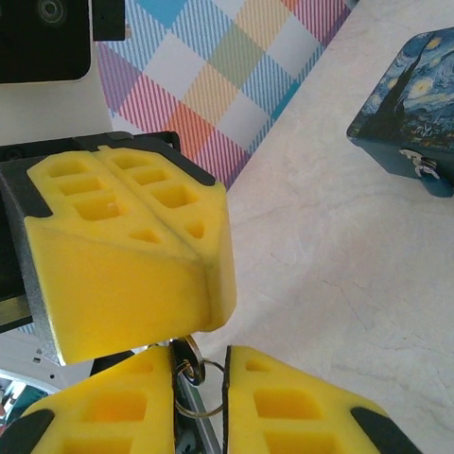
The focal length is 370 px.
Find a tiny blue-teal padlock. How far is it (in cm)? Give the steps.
Location: (437, 184)
Edge pixels: (417, 165), (449, 197)
Span in the image = sqrt((449 - 417)^2 + (197 - 165)^2) = 45 px
Physical span: about 4.5 cm
Distance from the camera = focal length * physical span / span in the image = 370 * 4.5 / 45 = 37.0 cm
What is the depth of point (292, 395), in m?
0.071
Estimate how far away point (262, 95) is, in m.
0.750
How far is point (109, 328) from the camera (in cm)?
7.5
